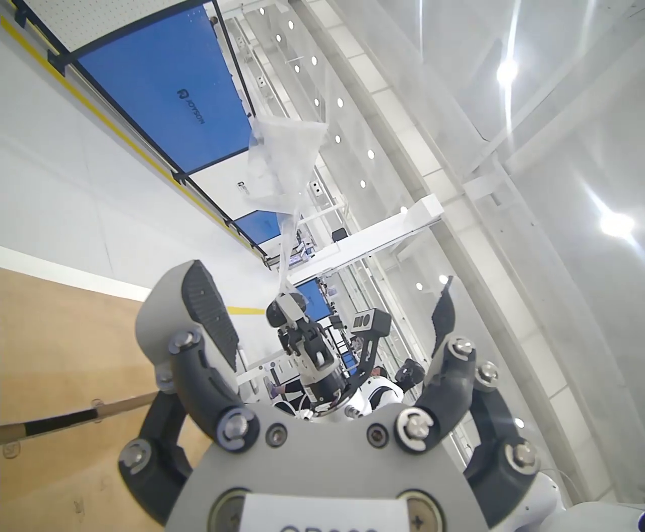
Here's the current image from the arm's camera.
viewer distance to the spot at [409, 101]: 828cm
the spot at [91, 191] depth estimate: 131cm
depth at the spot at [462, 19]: 567cm
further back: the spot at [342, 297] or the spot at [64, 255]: the spot at [342, 297]
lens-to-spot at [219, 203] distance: 343cm
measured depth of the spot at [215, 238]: 315cm
